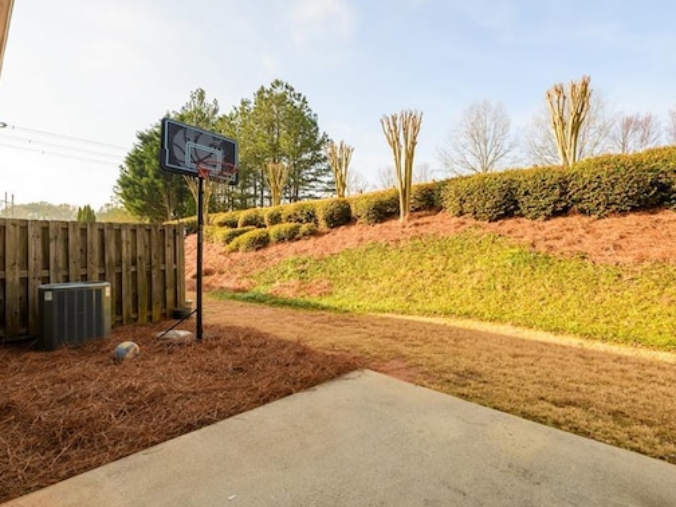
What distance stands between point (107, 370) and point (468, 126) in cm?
2171

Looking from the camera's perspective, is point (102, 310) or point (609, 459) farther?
point (102, 310)

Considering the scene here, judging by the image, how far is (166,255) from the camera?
19.2ft

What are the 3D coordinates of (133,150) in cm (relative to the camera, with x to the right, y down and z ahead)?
(-1384, -707, 2424)

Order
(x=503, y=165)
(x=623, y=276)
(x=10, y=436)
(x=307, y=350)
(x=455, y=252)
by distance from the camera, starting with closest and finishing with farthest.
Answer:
(x=10, y=436), (x=307, y=350), (x=623, y=276), (x=455, y=252), (x=503, y=165)

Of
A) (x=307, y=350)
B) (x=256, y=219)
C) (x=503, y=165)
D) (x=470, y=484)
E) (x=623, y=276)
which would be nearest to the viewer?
(x=470, y=484)

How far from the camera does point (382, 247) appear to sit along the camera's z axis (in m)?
10.1

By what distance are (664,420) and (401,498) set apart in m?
2.17

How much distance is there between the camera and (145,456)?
2.00 meters

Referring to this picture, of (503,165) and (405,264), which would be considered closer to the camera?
(405,264)

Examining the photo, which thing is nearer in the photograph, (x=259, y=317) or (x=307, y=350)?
(x=307, y=350)

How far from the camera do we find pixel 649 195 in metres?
6.89

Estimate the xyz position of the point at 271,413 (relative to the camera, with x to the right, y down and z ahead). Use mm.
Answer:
(-463, 1144, 2502)

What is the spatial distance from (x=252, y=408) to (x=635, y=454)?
2.47 metres

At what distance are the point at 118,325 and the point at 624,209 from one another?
1009cm

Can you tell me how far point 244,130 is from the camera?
23.5 metres

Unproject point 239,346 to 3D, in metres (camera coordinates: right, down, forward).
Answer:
(-1.14, 1.09, 4.12)

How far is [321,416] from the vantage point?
2449mm

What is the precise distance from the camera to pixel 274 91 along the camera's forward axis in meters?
22.6

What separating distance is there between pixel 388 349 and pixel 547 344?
7.29ft

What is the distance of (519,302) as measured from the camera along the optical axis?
242 inches

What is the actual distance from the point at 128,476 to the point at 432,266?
24.5 feet

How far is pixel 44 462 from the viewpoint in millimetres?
1958
